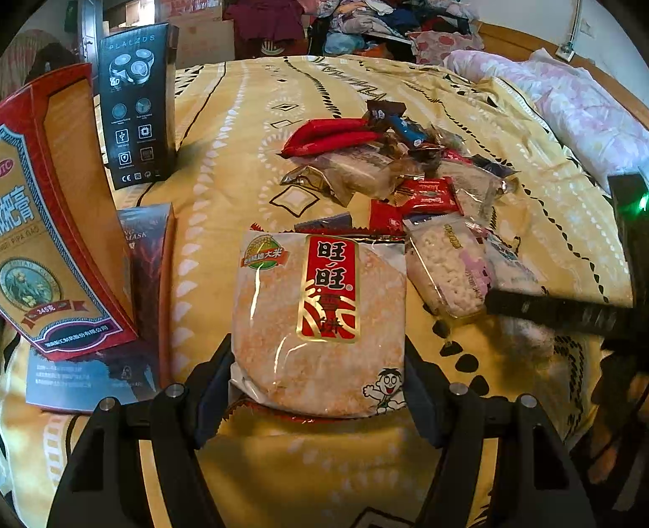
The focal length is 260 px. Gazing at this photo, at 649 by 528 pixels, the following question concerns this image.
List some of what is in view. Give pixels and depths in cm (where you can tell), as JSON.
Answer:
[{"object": "black box", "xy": [137, 114], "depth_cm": 17.4}, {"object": "tall red-and-orange box", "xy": [49, 228]}, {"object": "flat dark box", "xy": [149, 253], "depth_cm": 15.9}, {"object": "pink blanket", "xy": [573, 102]}, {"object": "yellow bedspread", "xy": [237, 118], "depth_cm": 35.0}, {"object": "round rice cracker pack", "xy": [321, 320], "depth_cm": 9.5}]

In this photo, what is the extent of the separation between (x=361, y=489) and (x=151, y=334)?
0.144m

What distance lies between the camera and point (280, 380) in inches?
3.33

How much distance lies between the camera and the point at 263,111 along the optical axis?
381 mm

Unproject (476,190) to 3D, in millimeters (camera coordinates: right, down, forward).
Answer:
(163, -79, 234)

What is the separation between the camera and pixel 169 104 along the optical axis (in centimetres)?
20.1

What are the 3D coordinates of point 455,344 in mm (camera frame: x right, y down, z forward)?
(92, 55, 157)

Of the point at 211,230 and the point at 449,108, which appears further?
the point at 449,108

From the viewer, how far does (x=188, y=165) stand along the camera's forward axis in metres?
0.252

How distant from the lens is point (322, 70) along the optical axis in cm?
70.2

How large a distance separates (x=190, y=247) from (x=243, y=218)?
0.052m

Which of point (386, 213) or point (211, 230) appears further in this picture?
point (386, 213)

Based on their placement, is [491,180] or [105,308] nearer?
[105,308]

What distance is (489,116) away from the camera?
0.541 meters

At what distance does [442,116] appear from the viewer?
1.643ft

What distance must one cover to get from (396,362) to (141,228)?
207 mm

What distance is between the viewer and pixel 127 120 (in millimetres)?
172

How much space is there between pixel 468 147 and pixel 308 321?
49.2 cm
